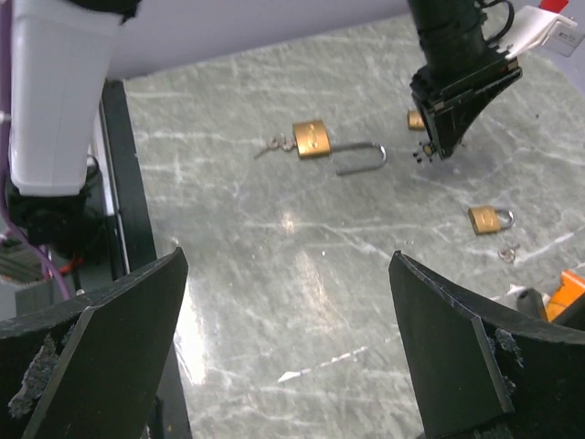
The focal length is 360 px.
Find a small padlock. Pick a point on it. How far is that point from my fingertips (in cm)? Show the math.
Where the fingertips would meet: pixel (286, 262), depth: about 14.9 cm
Small padlock: pixel (484, 217), depth: about 47.7 cm
Ahead = object depth - fingertip depth = 47.7 - 14.9 = 32.8 cm
Right of the fingertips: about 25.3 cm
Down from the fingertips: about -1.9 cm
Total distance = sqrt(ahead^2 + right^2 + down^2) = sqrt(32.8^2 + 25.3^2 + (-1.9)^2) = 41.5 cm
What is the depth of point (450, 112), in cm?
39.0
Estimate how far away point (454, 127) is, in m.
0.406
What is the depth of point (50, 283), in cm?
43.4
